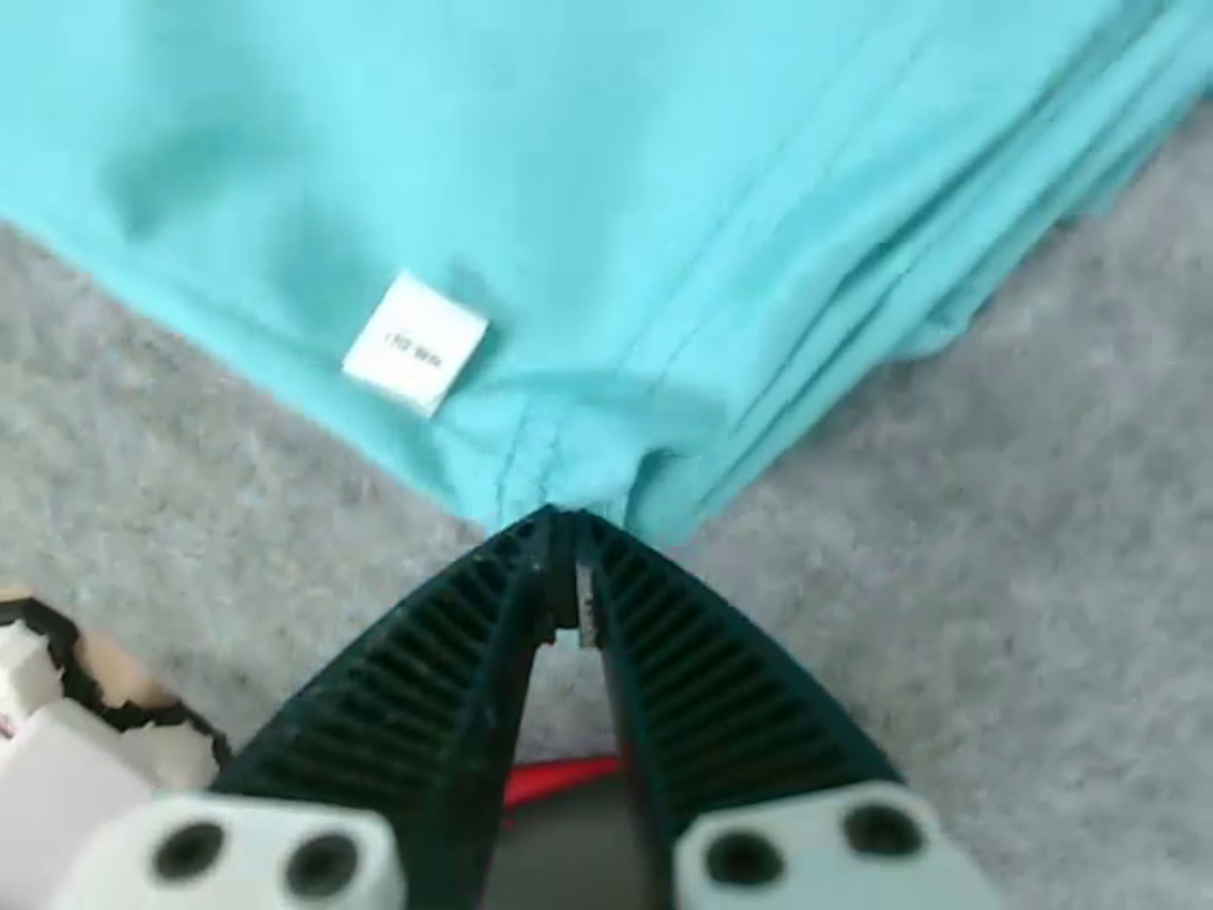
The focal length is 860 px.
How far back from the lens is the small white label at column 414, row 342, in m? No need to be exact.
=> about 0.15 m
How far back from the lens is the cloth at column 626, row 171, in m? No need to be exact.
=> about 0.13 m
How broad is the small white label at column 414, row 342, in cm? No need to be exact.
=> about 2 cm
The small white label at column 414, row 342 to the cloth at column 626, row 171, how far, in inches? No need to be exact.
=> about 2 in
